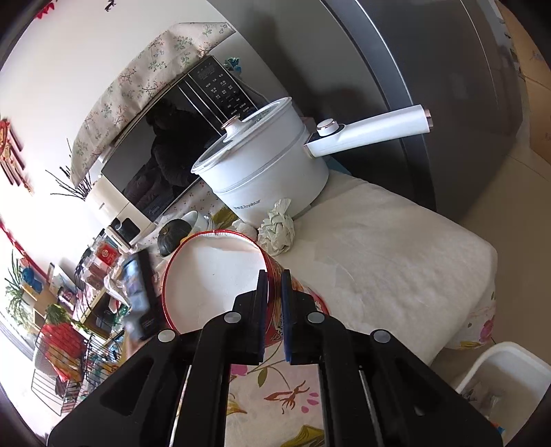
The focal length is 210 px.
the spot at x=236, y=402 z-depth = 7.6 inches
the spot at x=244, y=389 vs the spot at x=453, y=273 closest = the spot at x=453, y=273
measured depth of the spot at x=371, y=79 = 11.0 inches
distance camera to the spot at x=271, y=123 = 11.6 inches
more remote of the spot at x=272, y=254 and the spot at x=423, y=116 = the spot at x=272, y=254
the spot at x=423, y=116 / the spot at x=236, y=402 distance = 17.4 inches
est. distance the spot at x=272, y=254 to the spot at x=371, y=79 = 14.1 inches
